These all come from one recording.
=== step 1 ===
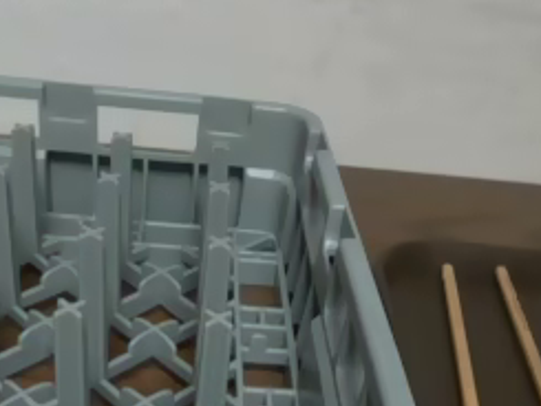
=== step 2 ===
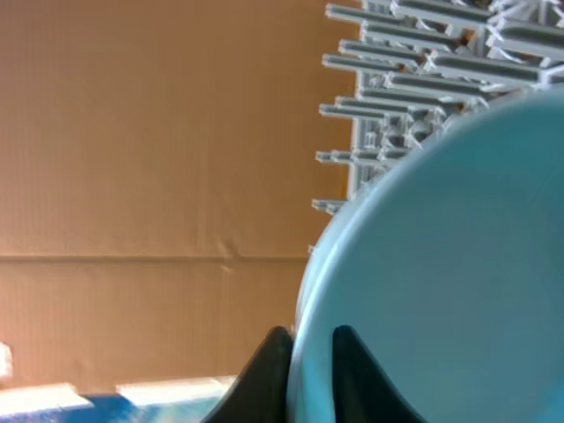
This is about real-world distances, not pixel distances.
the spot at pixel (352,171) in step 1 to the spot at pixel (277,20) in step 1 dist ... 135 mm.
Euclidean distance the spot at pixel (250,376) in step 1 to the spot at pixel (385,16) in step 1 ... 324 mm.
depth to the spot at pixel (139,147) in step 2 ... 554 mm.
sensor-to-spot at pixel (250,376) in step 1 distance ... 355 mm.
